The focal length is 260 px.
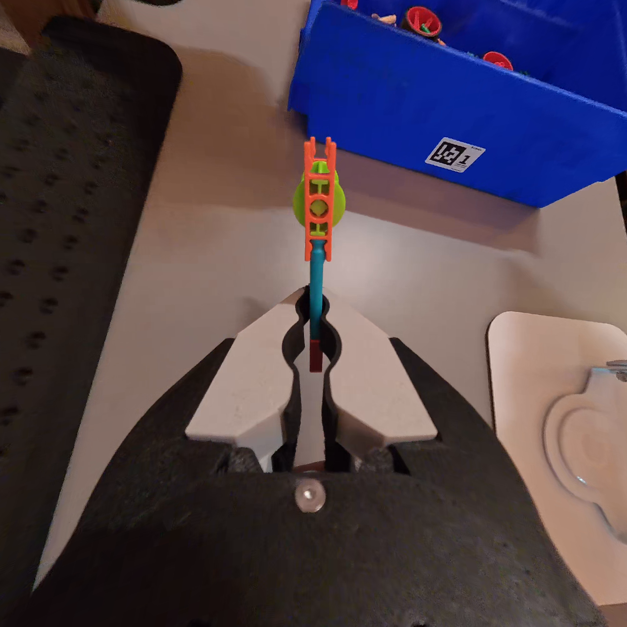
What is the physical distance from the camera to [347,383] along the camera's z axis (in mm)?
77

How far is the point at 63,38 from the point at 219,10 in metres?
0.15

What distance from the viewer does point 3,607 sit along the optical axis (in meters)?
0.14

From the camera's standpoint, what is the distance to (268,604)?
3.8 centimetres

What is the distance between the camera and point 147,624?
36mm

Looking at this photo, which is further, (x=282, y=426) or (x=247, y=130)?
(x=247, y=130)

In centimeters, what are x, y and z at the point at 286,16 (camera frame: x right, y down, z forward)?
(-2.9, -31.5, 27.9)

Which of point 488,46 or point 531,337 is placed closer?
point 531,337

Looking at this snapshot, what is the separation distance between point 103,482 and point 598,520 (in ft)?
1.15

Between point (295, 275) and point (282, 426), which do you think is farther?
point (295, 275)

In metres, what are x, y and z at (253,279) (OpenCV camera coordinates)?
(-0.048, -0.027, 0.212)

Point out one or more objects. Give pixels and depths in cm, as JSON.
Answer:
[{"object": "black perforated mat", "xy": [68, 169], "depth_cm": 18.3}, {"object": "blue bin", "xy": [407, 102], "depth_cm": 19.7}, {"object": "small toy assembly", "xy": [319, 203], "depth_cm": 9.1}]

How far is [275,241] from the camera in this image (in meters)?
0.22

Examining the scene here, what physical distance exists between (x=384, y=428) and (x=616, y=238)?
41.6 centimetres

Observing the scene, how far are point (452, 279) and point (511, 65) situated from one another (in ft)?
0.86

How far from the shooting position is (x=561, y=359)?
0.24 meters

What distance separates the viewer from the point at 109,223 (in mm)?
185

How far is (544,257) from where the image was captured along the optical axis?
27.3 cm
